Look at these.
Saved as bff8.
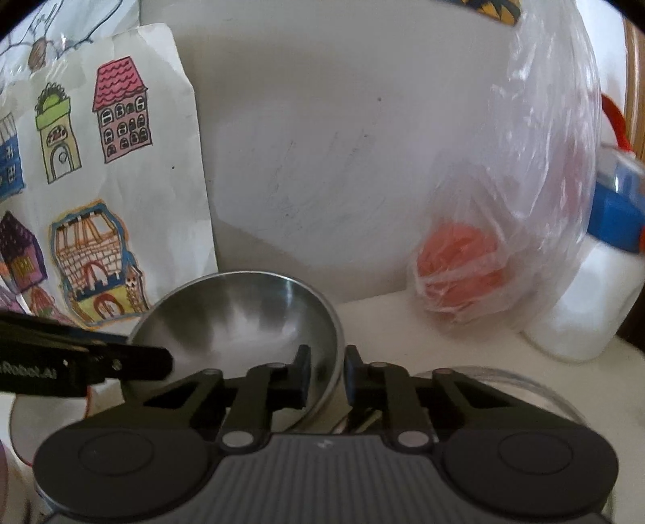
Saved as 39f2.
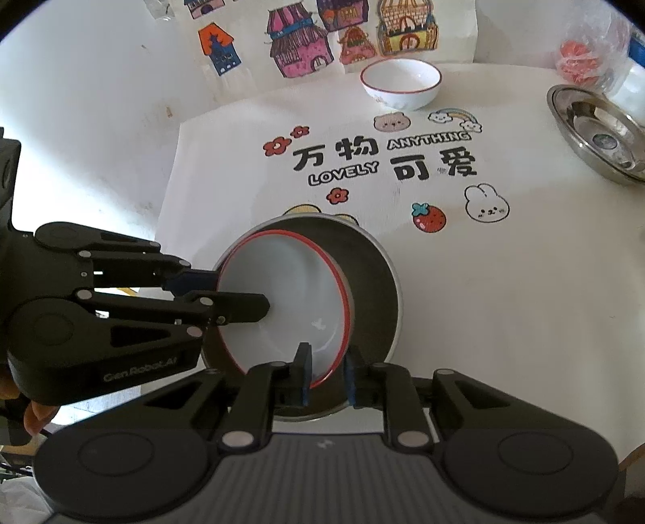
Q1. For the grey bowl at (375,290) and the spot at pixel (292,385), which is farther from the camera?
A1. grey bowl at (375,290)

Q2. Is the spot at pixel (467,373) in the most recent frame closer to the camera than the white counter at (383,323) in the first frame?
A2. yes

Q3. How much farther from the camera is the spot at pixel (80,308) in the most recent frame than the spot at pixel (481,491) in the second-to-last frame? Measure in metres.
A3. 0.055

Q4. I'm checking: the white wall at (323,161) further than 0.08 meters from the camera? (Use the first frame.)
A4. yes

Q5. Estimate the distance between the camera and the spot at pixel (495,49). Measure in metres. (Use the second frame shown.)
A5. 0.280

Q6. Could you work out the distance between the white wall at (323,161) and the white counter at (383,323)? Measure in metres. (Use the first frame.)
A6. 0.126

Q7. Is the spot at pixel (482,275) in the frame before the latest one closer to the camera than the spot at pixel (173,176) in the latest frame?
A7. yes

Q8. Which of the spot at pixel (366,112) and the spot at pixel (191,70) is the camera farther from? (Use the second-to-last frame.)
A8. spot at pixel (366,112)

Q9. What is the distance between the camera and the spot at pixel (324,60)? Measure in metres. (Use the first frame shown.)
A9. 0.142

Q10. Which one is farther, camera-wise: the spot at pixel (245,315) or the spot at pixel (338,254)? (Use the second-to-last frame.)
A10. spot at pixel (338,254)

